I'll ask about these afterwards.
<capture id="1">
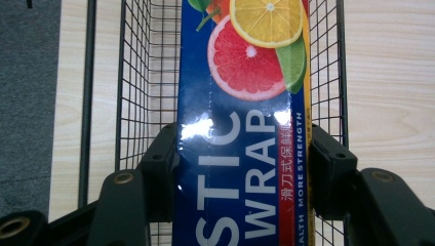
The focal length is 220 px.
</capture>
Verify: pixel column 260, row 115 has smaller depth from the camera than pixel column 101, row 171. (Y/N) Y
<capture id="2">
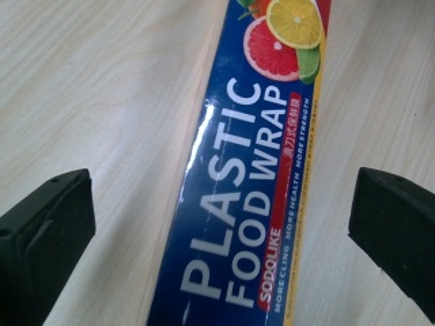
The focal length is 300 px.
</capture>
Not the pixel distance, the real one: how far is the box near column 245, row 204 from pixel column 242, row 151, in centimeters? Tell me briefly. Roughly 2.0 centimetres.
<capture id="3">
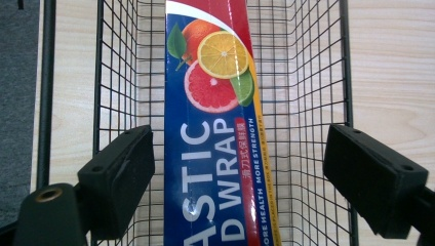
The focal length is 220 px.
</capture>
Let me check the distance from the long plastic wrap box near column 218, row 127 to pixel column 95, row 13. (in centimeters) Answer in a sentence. I get 17.6 centimetres.
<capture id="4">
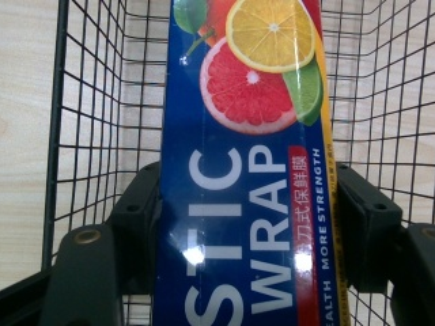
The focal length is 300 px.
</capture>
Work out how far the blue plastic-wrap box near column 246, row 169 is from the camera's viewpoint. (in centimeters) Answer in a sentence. I'd estimate 6.8 centimetres.
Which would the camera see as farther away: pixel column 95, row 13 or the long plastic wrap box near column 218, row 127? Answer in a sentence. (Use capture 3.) Pixel column 95, row 13, it's more distant.
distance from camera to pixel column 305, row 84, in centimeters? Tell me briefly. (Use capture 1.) Around 7.0 centimetres.
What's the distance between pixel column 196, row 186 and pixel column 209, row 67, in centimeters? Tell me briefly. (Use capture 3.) Around 5.9 centimetres, point to point.
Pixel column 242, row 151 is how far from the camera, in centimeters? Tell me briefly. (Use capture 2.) Roughly 11.4 centimetres.
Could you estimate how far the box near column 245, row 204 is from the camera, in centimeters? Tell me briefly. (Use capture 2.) 10.8 centimetres or so.
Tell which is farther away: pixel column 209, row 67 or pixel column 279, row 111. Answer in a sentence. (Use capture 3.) It would be pixel column 279, row 111.
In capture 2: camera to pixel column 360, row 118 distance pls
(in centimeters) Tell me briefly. Depth: 20.1 centimetres.
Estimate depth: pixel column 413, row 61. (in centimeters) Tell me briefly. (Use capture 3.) Roughly 22.4 centimetres from the viewpoint.
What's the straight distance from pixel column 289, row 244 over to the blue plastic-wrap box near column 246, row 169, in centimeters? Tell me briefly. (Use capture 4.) Straight line: 1.9 centimetres.
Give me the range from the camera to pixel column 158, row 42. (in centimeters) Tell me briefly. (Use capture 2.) Around 17.5 centimetres.
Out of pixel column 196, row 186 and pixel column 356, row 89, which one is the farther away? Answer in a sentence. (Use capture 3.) Pixel column 356, row 89 is more distant.
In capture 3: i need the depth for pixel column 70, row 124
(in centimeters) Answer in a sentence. That's 19.0 centimetres.
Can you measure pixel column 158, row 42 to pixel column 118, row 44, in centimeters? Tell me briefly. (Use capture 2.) Roughly 2.3 centimetres.
